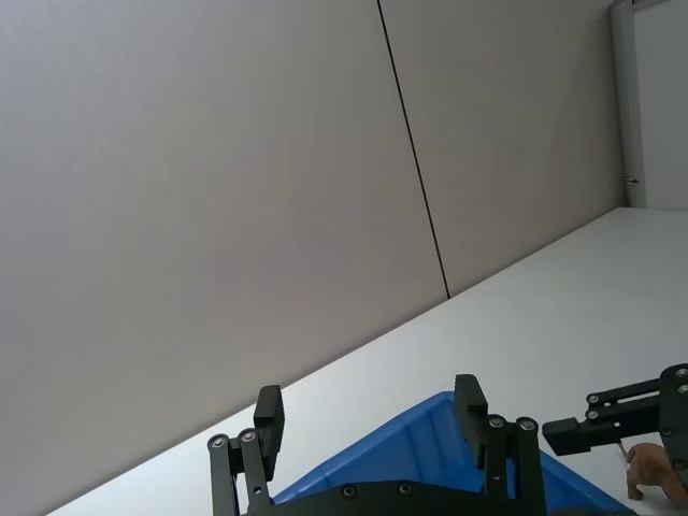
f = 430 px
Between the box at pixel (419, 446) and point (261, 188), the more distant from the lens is point (261, 188).
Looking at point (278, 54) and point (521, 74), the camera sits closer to point (278, 54).
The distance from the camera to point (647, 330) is 45.9 centimeters.
